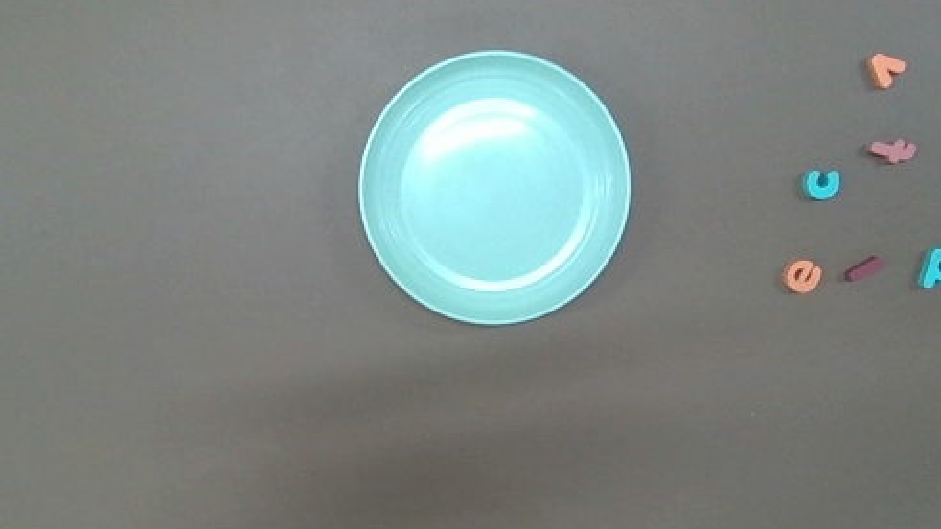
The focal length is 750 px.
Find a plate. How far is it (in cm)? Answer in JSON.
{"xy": [495, 184], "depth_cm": 55.9}
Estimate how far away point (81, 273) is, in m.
0.57
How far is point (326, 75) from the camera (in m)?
0.55
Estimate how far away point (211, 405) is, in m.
0.59
